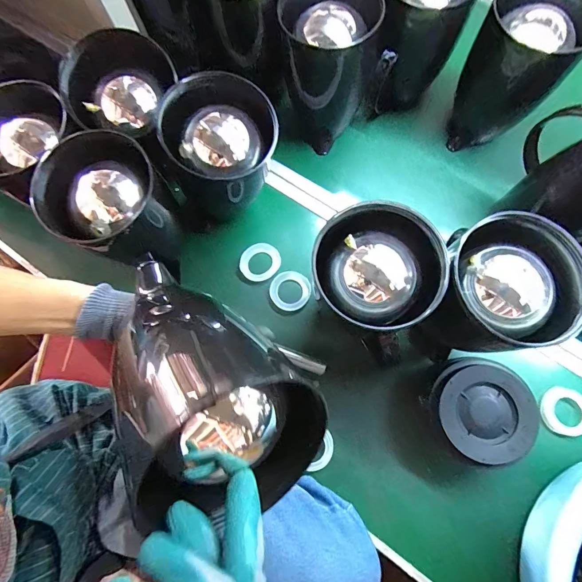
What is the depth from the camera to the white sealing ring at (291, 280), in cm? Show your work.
Edges: (268, 291), (311, 291)
Actual size across the view ≈ 6.3 cm
Apparent size = 311 - 268 = 43 px
Focal length ≈ 350 px
Depth = focal length * actual size / apparent size = 350 * 6.3 / 43 = 51.3 cm
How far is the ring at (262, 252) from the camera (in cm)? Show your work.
Edges: (238, 262), (281, 262)
Actual size across the view ≈ 6.5 cm
Apparent size = 281 - 238 = 43 px
Depth = focal length * actual size / apparent size = 350 * 6.5 / 43 = 52.9 cm
